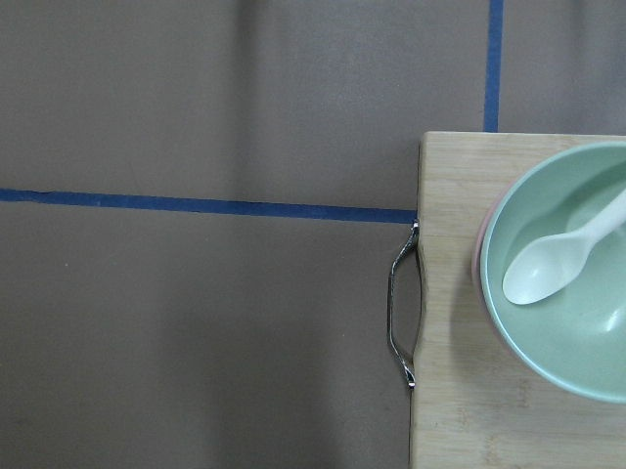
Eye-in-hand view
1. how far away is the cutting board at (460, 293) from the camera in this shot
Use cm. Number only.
31.1
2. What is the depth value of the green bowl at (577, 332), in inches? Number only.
11.1
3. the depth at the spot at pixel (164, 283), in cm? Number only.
33.9
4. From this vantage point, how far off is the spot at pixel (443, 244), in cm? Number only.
31.3
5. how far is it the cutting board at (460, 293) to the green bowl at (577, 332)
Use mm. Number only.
73
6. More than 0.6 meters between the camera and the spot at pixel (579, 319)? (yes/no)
No.
